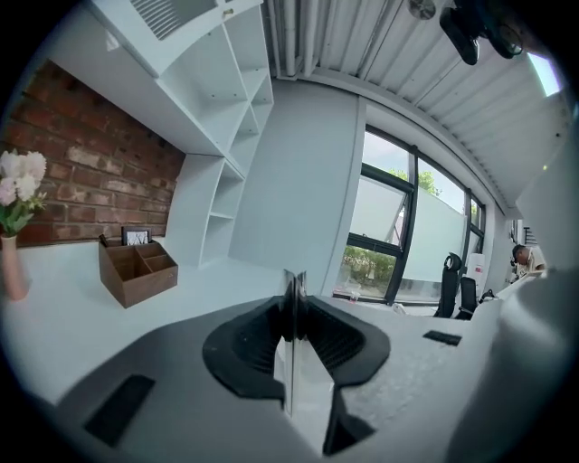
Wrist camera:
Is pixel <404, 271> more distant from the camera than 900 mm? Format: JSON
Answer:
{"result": true}
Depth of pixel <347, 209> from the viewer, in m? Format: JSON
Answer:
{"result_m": 1.138}
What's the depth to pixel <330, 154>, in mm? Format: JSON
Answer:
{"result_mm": 1121}
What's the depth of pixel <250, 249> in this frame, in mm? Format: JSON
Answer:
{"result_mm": 1084}
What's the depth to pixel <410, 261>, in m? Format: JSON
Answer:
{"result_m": 1.472}
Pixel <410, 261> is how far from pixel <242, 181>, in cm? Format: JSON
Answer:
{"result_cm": 215.1}
